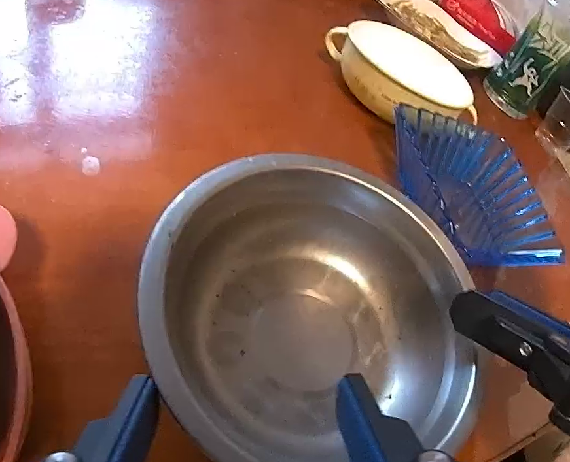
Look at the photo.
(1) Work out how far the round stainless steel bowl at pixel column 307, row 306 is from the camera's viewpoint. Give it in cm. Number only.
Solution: 19.0
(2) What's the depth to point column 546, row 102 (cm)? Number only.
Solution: 47.0
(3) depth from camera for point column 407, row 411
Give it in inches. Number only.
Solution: 6.2
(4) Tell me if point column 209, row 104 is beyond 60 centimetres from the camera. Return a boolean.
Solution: false
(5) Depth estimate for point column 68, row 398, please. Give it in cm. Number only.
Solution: 13.2
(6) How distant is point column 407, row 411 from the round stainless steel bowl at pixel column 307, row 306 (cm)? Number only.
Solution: 6.9
